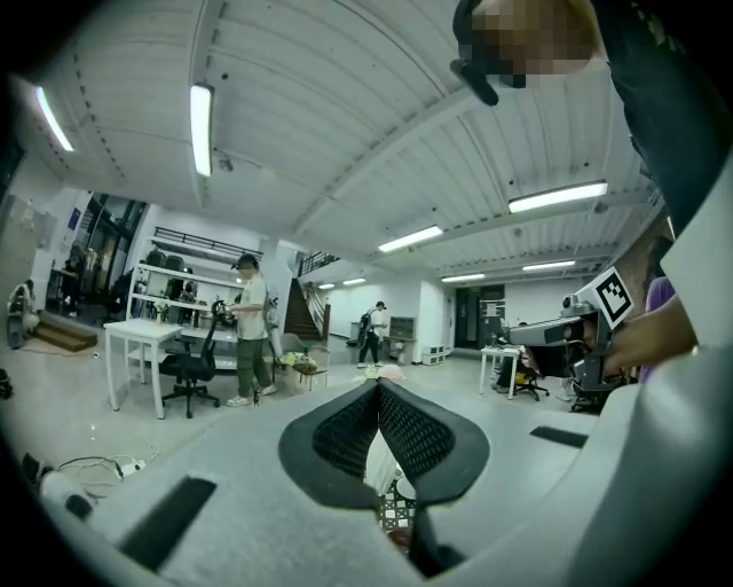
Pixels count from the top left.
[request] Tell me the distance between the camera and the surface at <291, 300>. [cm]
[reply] 581 centimetres
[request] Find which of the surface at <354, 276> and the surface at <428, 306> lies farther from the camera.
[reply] the surface at <354, 276>
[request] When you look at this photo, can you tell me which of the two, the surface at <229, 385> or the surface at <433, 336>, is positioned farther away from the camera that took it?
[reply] the surface at <433, 336>
